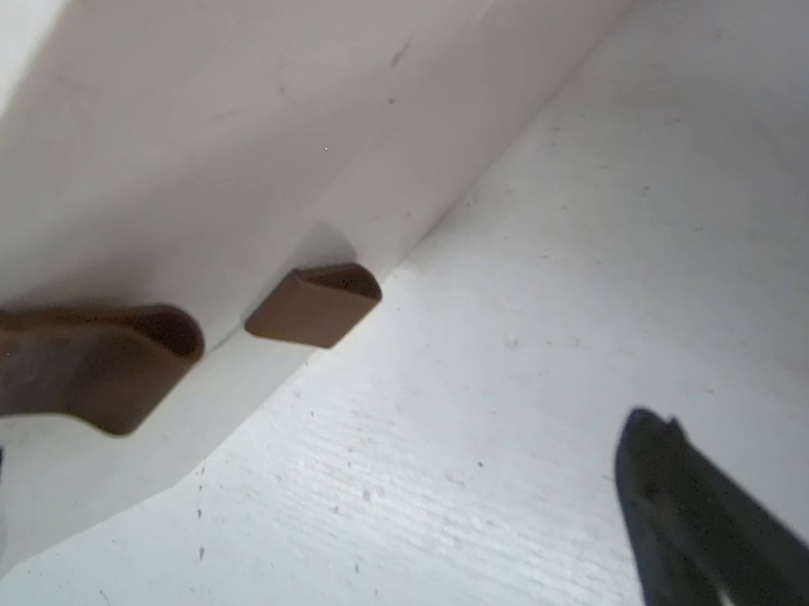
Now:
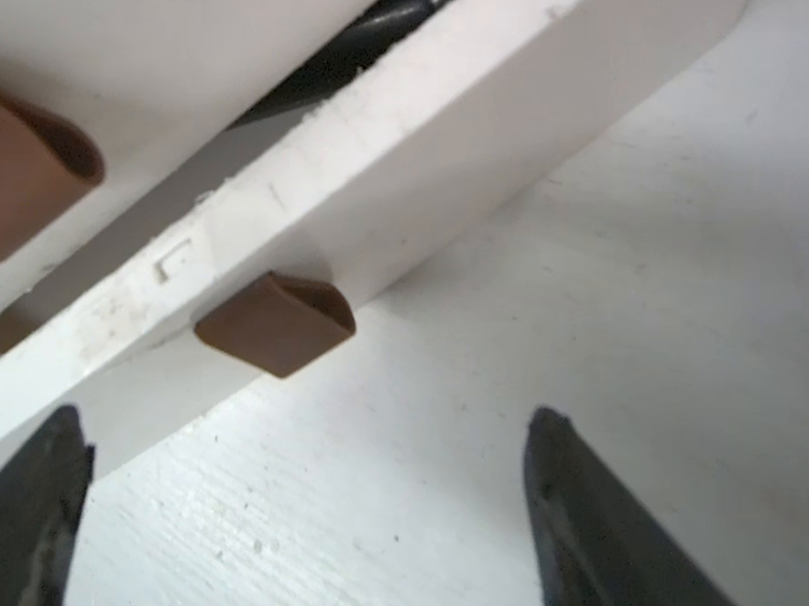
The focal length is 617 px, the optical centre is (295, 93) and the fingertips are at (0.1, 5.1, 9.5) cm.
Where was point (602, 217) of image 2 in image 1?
[602, 151]
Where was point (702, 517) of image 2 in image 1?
[735, 393]
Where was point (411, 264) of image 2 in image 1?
[426, 227]
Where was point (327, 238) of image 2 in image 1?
[344, 224]
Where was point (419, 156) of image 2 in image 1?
[412, 154]
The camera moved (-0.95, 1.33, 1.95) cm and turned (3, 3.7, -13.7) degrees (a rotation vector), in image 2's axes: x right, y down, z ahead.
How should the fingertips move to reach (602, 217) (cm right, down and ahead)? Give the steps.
Same point in image 1: (602, 151)
Lens distortion: small
With the camera's turn undone = (602, 151) rotated by (-3, -3.7, 13.7) degrees = (531, 247)
Parallax in x = 531 - 602 = -71 px
Pixels from centre = 531 - 295 = 236 px
Depth = (focal length · move right - pixels from centre · move ahead) / parallax = (617 · (-0.95) - 236 · 1.95) / (-71) = (-586.15 - 460.2) / (-71) = -1046.35 / (-71) = 14.7 cm
Right of the camera ≈ 7.3 cm
Down from the camera ≈ 2.8 cm
From the fingertips = (right, down, depth) - fingertips = (7.3, 2.8, 14.7) - (0.1, 5.1, 9.5) = (7.2, -2.3, 5.2) cm
Between the fingers? no
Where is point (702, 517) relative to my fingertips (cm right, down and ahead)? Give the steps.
Same point in image 1: (735, 393)
Lens distortion: small
With the camera's turn undone = (735, 393) rotated by (-3, -3.7, 13.7) degrees = (605, 512)
Parallax in x = 605 - 702 = -97 px
Pixels from centre = 605 - 295 = 310 px
Depth = (focal length · move right - pixels from centre · move ahead) / parallax = (617 · (-0.95) - 310 · 1.95) / (-97) = (-586.15 - 604.5) / (-97) = -1190.65 / (-97) = 12.3 cm
Right of the camera ≈ 8.1 cm
Down from the camera ≈ 7.9 cm
From the fingertips = (right, down, depth) - fingertips = (8.1, 7.9, 12.3) - (0.1, 5.1, 9.5) = (8.0, 2.8, 2.8) cm
Between the fingers? no
